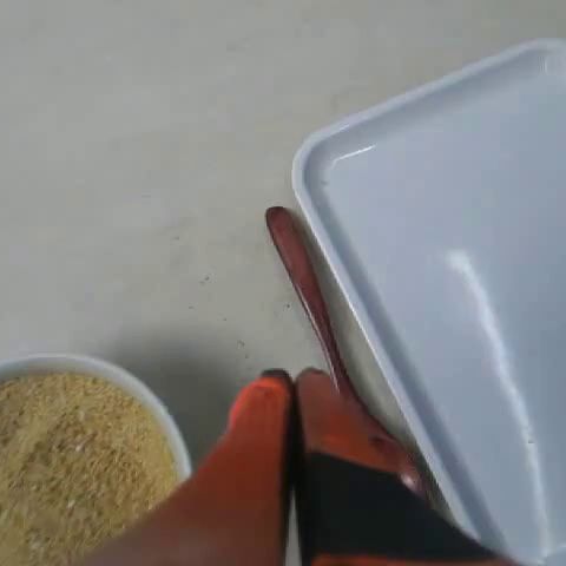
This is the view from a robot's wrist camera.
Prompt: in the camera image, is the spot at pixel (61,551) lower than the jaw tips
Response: yes

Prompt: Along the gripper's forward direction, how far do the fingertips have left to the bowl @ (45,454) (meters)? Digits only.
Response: 0.101

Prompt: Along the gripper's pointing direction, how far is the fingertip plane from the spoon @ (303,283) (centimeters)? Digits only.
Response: 17.5

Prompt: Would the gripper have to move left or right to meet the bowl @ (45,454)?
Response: left

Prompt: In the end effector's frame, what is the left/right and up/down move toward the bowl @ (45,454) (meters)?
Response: left by 0.105, down by 0.092

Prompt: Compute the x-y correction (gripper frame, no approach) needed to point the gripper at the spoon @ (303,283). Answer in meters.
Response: right by 0.005, down by 0.046

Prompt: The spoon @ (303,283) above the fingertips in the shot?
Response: yes

